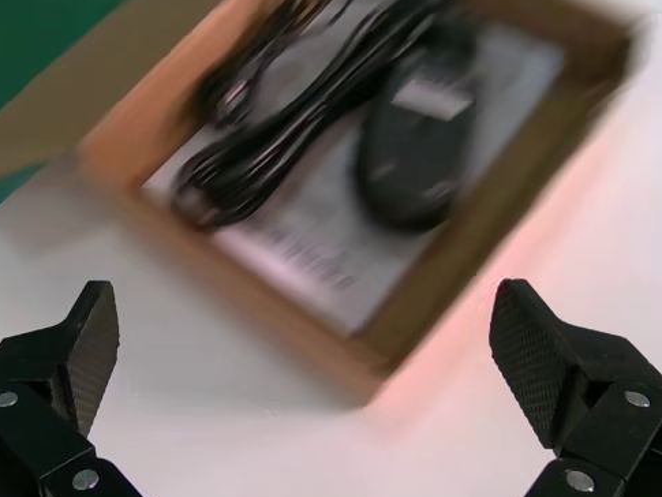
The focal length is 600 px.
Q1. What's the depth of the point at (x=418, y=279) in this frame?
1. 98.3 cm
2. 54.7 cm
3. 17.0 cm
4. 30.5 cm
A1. 4. 30.5 cm

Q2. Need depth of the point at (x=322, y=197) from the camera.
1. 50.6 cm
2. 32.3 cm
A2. 2. 32.3 cm

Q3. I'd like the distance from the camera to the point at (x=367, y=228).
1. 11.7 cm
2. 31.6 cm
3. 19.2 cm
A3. 2. 31.6 cm

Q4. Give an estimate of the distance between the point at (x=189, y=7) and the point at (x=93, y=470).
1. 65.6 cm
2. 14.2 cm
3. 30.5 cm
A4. 3. 30.5 cm

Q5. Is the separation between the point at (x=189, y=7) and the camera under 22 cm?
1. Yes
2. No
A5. 2. No

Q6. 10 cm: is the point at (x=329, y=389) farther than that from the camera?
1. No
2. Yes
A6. 2. Yes

